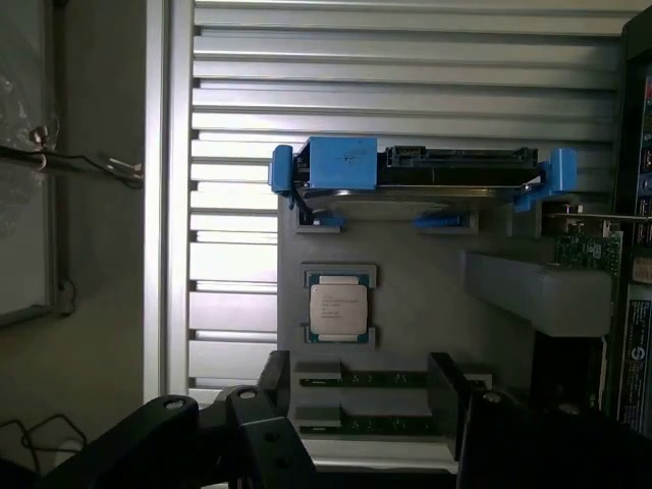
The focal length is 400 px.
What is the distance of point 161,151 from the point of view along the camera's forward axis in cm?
31.4

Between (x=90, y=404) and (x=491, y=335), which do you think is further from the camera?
(x=90, y=404)

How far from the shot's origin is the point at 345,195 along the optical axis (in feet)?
0.548

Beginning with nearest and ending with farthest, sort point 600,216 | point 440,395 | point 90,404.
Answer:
1. point 440,395
2. point 600,216
3. point 90,404

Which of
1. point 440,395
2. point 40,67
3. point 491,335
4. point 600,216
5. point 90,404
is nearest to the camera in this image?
point 440,395

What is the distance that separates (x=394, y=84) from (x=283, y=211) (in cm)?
13.1

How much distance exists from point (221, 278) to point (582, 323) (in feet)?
0.799

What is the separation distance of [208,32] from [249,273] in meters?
0.192

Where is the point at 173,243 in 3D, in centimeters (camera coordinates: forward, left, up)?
(31.9, 12.1, 0.4)

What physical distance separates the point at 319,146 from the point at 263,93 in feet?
0.599

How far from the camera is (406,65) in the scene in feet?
1.009

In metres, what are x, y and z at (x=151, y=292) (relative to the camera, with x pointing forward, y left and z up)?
(0.318, 0.138, -0.035)

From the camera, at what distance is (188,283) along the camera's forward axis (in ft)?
1.049

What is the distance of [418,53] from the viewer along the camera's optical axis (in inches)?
12.08

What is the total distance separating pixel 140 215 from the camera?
1134 mm

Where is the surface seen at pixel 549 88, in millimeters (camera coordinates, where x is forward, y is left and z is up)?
(306, -173, 124)

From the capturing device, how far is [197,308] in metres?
0.321

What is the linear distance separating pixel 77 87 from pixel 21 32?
0.527 ft

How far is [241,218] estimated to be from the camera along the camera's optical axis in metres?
0.316

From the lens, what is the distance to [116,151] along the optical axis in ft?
3.649

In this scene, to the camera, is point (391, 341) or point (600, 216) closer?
point (600, 216)

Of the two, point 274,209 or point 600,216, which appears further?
point 274,209

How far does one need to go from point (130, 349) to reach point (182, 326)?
976 millimetres
